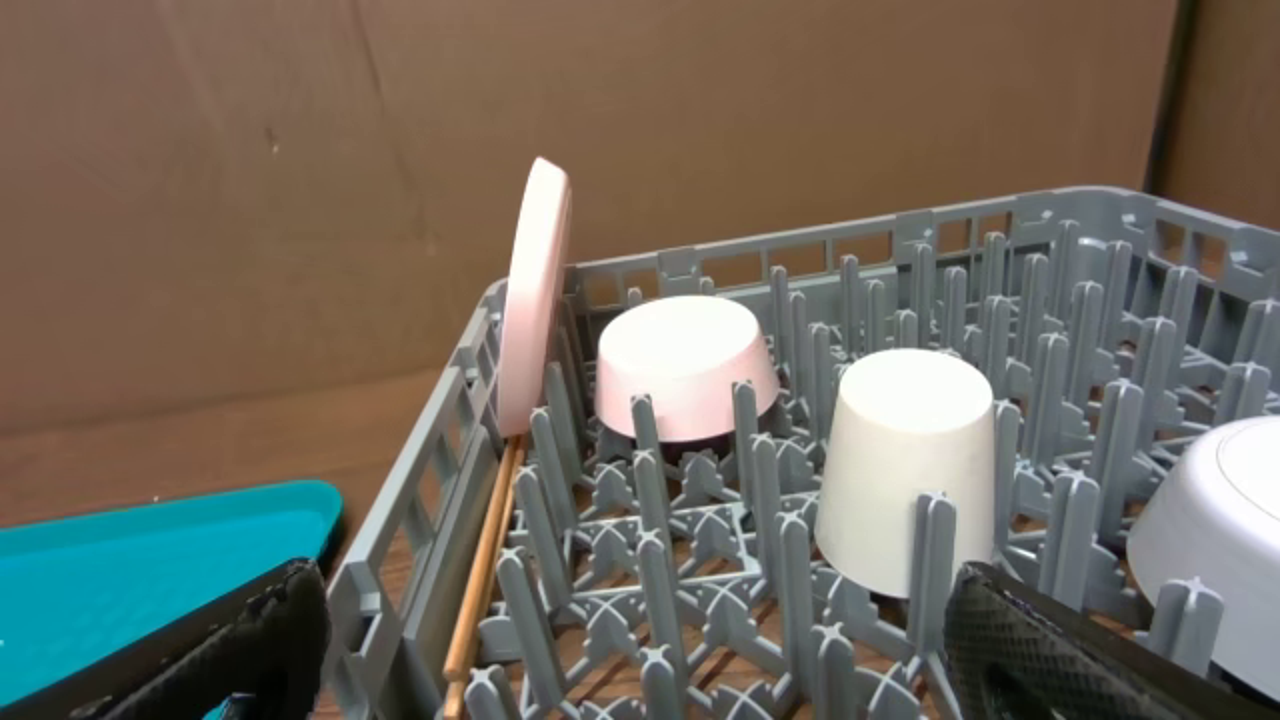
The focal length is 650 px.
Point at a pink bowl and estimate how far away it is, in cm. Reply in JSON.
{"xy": [683, 347], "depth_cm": 37.7}
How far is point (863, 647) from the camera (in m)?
0.28
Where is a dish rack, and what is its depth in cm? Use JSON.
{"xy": [1091, 289], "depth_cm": 41.6}
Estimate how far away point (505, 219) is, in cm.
57.8
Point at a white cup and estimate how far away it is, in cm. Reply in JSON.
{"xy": [913, 429], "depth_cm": 23.8}
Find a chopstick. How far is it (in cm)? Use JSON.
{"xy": [461, 659], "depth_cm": 27.0}
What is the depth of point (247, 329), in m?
0.61
